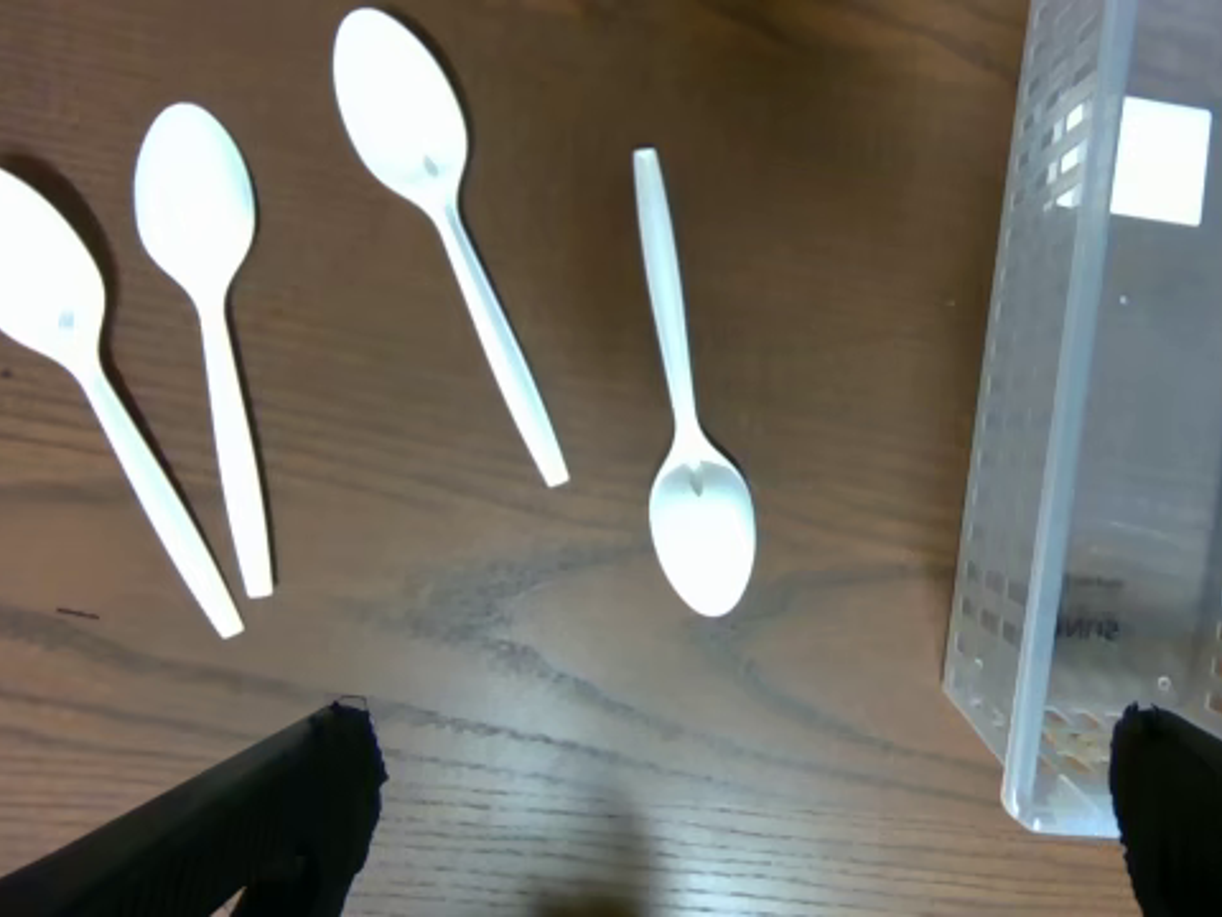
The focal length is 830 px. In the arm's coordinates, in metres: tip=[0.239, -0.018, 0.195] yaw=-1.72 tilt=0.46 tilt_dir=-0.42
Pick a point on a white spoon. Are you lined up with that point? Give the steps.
White spoon: at (698, 492)
Where the gripper would land: (659, 546)
Gap right in the picture ≈ 0.014 m
Gap up in the picture ≈ 0.020 m
Picture right, in the arm's axes = (cos(yaw), sin(yaw)) = (cos(-1.72), sin(-1.72)) = (-0.149, -0.989)
Picture up, in the arm's axes = (-sin(yaw), cos(yaw)) = (0.989, -0.149)
Move = gap right * picture right + gap up * picture up = 0.014 * (-0.149, -0.989) + 0.020 * (0.989, -0.149) = (0.018, -0.017) m
New position = tip + move = (0.239, -0.018) + (0.018, -0.017) = (0.257, -0.035) m
Length of the move = sqrt(0.018^2 + (-0.017)^2) = 0.025 m
Lined up (within 0.02 m)? 0.025 >= 0.02, so no
